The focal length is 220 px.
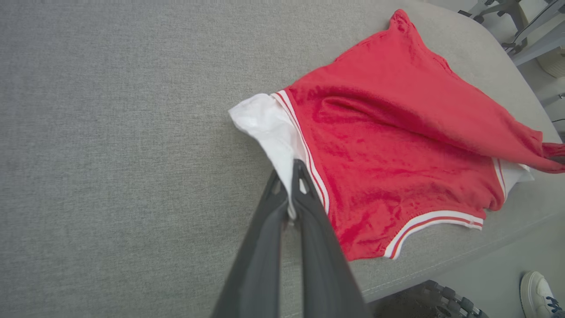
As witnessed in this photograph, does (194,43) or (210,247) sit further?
(194,43)

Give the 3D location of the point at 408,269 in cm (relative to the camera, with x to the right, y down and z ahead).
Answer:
(12.8, 11.8, 21.3)

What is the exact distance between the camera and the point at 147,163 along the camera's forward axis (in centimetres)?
16.2

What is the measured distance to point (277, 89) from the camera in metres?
0.219

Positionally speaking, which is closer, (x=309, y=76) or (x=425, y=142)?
(x=309, y=76)

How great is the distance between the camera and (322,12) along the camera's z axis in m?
0.294

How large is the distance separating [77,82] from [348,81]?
0.797ft

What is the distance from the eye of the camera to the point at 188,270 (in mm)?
152

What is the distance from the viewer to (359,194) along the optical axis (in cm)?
19.8

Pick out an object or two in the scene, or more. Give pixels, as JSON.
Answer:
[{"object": "white sleeve", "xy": [264, 119]}]

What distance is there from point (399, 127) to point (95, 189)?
288 mm

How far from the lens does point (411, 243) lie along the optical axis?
219mm

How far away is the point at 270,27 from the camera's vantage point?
0.249 meters

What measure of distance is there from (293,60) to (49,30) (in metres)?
0.225

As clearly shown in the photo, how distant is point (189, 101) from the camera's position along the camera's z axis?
186 millimetres

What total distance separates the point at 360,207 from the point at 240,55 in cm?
19.0

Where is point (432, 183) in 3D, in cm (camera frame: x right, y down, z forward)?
(16.0, 3.2, 22.4)

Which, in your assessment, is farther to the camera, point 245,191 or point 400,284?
point 400,284
